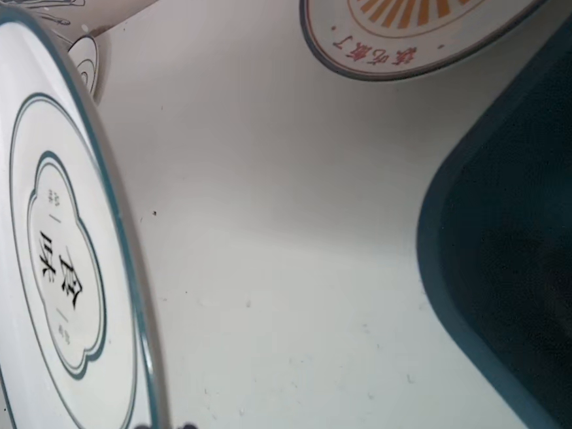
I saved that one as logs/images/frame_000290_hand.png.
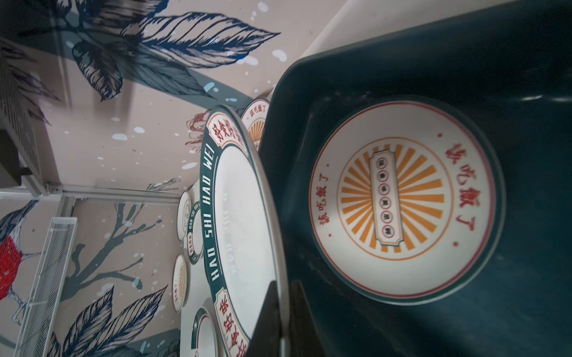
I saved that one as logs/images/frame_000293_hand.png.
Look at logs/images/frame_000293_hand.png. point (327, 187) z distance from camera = 23.8cm
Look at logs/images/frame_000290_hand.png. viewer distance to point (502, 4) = 26.9cm
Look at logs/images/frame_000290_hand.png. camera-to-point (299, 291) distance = 31.5cm
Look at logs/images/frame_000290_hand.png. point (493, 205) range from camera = 21.3cm
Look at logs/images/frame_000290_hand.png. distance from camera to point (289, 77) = 36.3cm
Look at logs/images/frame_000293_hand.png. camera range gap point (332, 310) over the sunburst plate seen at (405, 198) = 2.9cm
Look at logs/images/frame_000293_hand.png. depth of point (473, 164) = 14.6cm
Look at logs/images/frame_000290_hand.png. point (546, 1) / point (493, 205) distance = 10.4cm
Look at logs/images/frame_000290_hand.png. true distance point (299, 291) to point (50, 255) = 19.5cm
